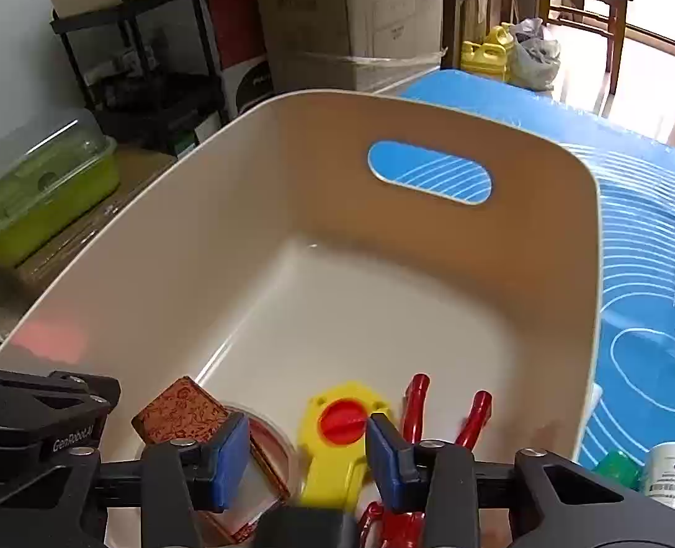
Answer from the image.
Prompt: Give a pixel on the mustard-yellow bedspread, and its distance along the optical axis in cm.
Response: Not found

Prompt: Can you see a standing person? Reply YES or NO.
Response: NO

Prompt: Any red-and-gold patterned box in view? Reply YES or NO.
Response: YES

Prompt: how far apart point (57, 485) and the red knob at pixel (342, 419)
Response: Roughly 15.8 cm

